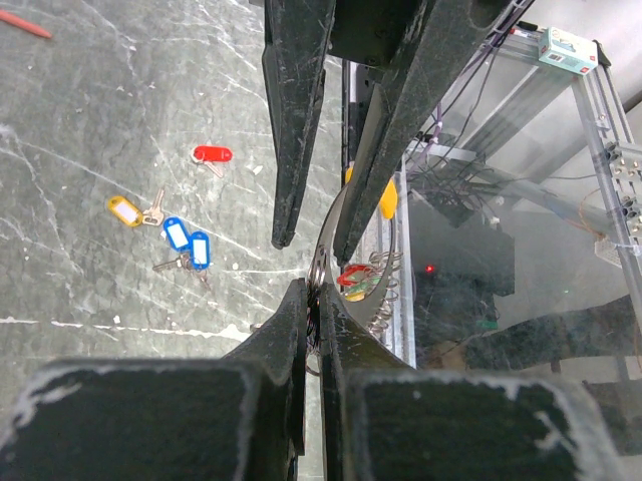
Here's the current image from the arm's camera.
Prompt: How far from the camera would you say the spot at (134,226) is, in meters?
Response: Looks like 0.471 meters.

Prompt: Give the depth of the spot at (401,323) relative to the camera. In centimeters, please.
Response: It's about 50.6 centimeters away.

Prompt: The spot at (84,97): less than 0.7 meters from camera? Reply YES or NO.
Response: YES.

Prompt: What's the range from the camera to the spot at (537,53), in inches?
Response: The camera is 31.4 inches from the spot at (537,53).

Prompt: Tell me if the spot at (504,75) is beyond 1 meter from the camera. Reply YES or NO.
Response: NO.

